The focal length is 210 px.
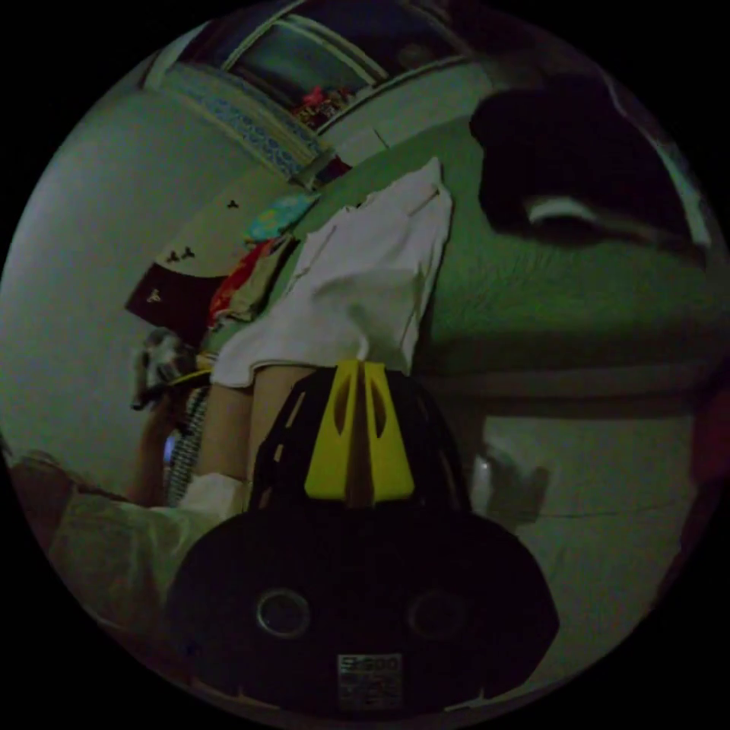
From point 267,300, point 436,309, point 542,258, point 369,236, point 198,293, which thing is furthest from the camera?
point 198,293

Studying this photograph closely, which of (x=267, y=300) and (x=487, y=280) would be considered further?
(x=267, y=300)

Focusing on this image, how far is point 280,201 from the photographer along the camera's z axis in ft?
3.853

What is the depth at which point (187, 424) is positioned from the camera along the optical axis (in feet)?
2.411

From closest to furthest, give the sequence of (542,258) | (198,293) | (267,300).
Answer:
1. (542,258)
2. (267,300)
3. (198,293)

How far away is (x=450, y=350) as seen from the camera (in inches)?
11.24

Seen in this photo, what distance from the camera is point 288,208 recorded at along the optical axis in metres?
1.130

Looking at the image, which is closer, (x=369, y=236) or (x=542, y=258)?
(x=542, y=258)

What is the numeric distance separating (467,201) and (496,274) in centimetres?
17.0

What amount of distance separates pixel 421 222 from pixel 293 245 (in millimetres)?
646

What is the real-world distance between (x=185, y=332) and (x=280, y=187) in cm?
146.1

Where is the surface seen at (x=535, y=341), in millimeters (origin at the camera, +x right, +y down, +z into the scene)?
(200, -37, 207)

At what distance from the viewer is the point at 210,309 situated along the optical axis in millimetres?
1075

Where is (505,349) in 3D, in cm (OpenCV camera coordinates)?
(17.8, -2.9, 24.3)

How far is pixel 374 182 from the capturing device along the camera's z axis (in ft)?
1.977

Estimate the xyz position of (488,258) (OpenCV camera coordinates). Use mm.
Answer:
(145, -136, 214)

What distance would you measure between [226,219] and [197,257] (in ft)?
1.222

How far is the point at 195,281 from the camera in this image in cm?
99.6

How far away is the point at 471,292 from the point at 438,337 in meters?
0.073

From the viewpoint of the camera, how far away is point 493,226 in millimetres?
214

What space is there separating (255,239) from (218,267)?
0.302m

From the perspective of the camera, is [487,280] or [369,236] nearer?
[487,280]

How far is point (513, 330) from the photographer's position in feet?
0.700
